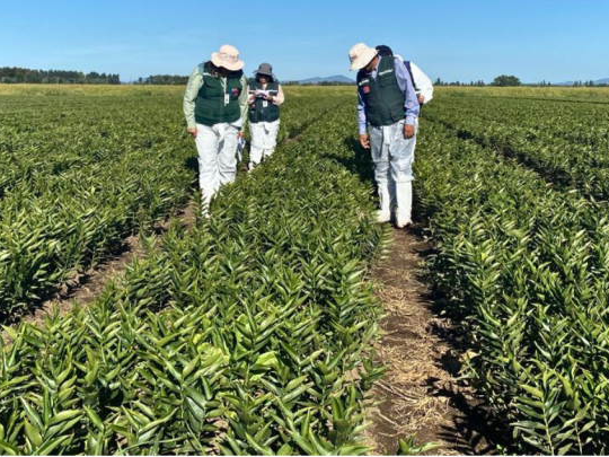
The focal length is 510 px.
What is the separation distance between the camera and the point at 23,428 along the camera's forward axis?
2339 mm

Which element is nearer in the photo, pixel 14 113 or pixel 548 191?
pixel 548 191

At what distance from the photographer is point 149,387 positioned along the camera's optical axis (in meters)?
2.61

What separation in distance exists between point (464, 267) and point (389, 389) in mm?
1564

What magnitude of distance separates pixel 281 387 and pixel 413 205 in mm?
6702

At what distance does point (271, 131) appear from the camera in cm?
1208

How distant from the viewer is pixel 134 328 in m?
2.94

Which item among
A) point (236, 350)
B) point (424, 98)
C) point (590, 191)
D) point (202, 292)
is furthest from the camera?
point (590, 191)

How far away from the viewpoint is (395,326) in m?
4.46

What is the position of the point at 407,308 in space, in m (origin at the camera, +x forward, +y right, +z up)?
(4.82, 0.97, -0.75)

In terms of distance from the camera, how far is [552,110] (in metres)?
32.2

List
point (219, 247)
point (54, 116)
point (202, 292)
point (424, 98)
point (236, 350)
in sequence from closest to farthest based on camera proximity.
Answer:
point (236, 350)
point (202, 292)
point (219, 247)
point (424, 98)
point (54, 116)

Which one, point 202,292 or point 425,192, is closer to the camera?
point 202,292

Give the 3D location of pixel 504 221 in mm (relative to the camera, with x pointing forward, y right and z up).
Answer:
(5609, 2195, 75)

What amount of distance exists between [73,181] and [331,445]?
24.0 feet

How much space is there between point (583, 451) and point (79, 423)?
8.05ft

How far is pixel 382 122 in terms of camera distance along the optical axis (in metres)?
7.29

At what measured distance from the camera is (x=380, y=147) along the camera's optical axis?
299 inches

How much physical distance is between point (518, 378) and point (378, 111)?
5070 mm

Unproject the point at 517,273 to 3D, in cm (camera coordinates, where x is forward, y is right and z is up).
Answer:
(398, 166, -35)

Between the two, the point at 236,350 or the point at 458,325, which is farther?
the point at 458,325

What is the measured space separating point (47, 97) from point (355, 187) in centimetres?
6133

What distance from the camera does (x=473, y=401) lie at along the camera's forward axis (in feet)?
10.9
